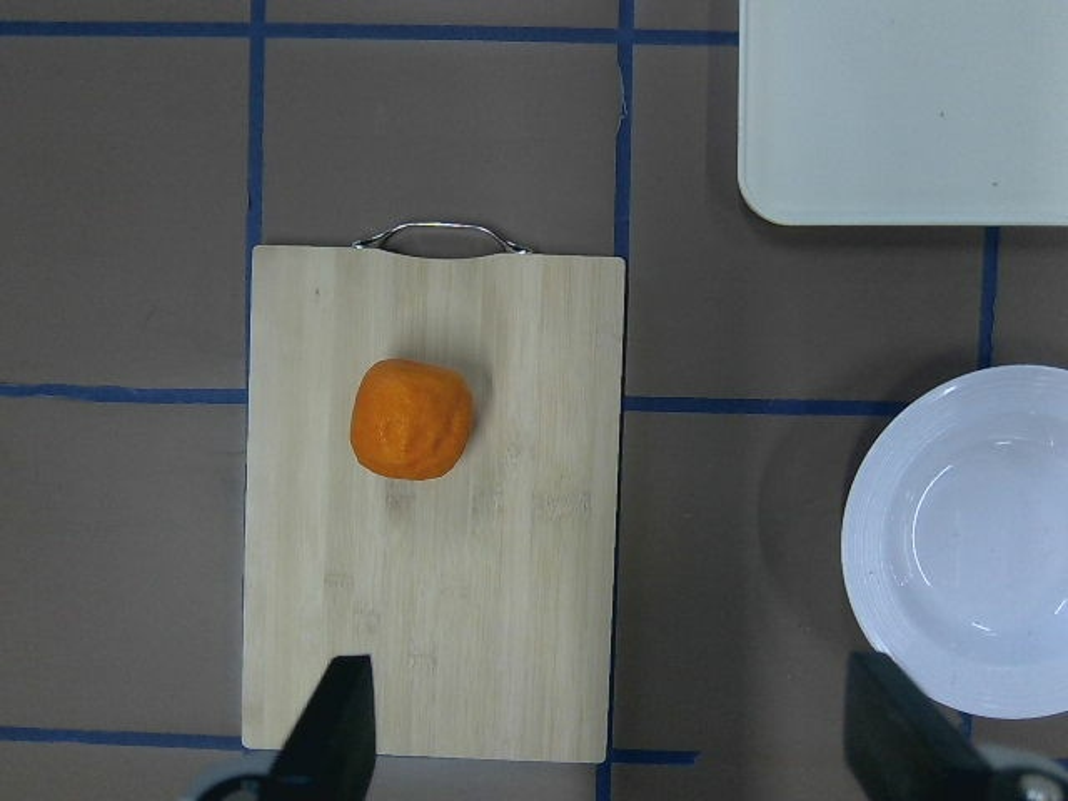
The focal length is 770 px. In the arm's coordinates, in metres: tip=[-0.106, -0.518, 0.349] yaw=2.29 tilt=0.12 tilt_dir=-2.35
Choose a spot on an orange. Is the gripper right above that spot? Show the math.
Orange: pixel (413, 409)
Spot straight below the gripper: (567, 491)
Error right in the image: about -0.088 m
Error up in the image: about 0.057 m
Image right, in the arm's axes = (cos(yaw), sin(yaw)) = (cos(2.29), sin(2.29)) = (-0.659, 0.752)
Image up, in the arm's axes = (-sin(yaw), cos(yaw)) = (-0.752, -0.659)
Move = error right * image right + error up * image up = -0.088 * (-0.659, 0.752) + 0.057 * (-0.752, -0.659) = (0.015, -0.104) m
Target = tip + move = (-0.106, -0.518) + (0.015, -0.104) = (-0.091, -0.622) m
Length of the move = sqrt(0.015^2 + (-0.104)^2) = 0.105 m
Lined up (within 0.02 m)? 0.105 >= 0.02, so no
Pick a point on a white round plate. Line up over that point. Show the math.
White round plate: pixel (955, 529)
Spot straight below the gripper: (567, 491)
Error right in the image: about 0.256 m
Error up in the image: about -0.029 m
Image right, in the arm's axes = (cos(yaw), sin(yaw)) = (cos(2.29), sin(2.29)) = (-0.659, 0.752)
Image up, in the arm's axes = (-sin(yaw), cos(yaw)) = (-0.752, -0.659)
Move = error right * image right + error up * image up = 0.256 * (-0.659, 0.752) + (-0.029) * (-0.752, -0.659) = (-0.147, 0.212) m
Target = tip + move = (-0.106, -0.518) + (-0.147, 0.212) = (-0.253, -0.306) m
Length of the move = sqrt((-0.147)^2 + 0.212^2) = 0.258 m
Already lined up (within 0.02 m)? 0.258 >= 0.02, so no
